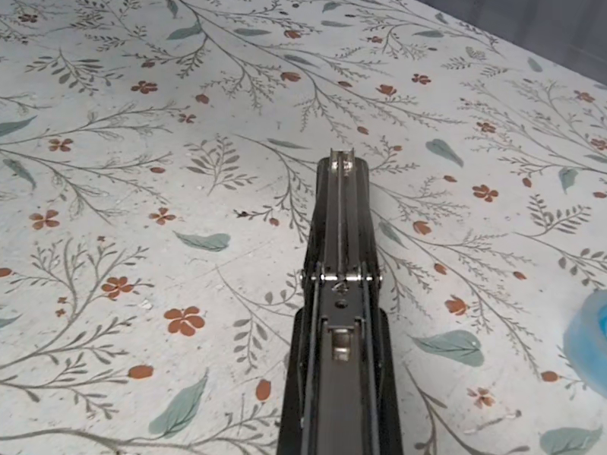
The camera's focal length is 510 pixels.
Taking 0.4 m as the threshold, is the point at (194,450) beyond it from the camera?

nope

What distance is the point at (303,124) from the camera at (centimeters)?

35.7 cm

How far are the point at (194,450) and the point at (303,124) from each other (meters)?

0.227 m

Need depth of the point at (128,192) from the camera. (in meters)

0.287 m

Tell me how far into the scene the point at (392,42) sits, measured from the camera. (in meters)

0.475 m

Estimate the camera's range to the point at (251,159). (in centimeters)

32.1 cm

